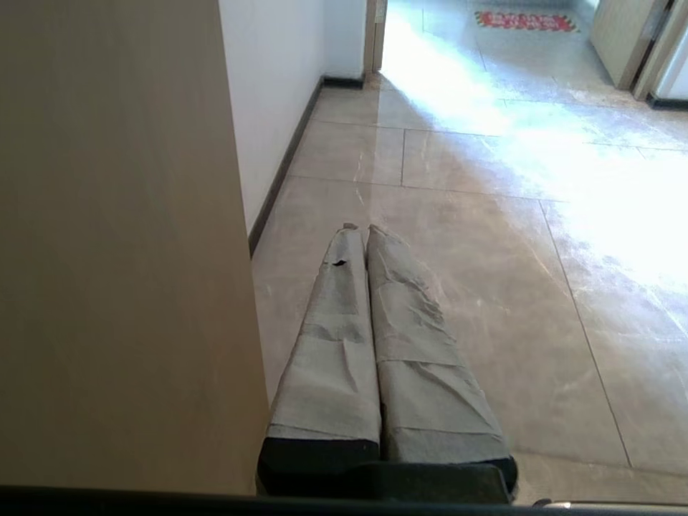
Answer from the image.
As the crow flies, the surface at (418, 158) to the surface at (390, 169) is 0.13 m.
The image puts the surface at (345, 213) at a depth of 1.31 m.
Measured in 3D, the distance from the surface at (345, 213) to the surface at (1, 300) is 1.19 m.
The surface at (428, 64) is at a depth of 2.33 m.
